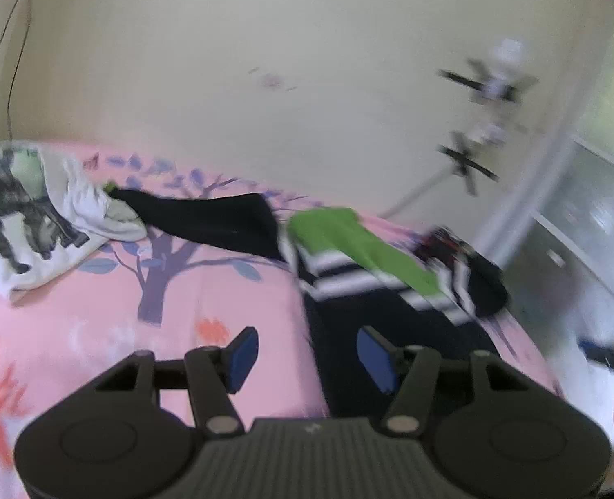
Give the pixel coordinates of a black garment. Write "unknown" for anything that's not in the picture. (215,222)
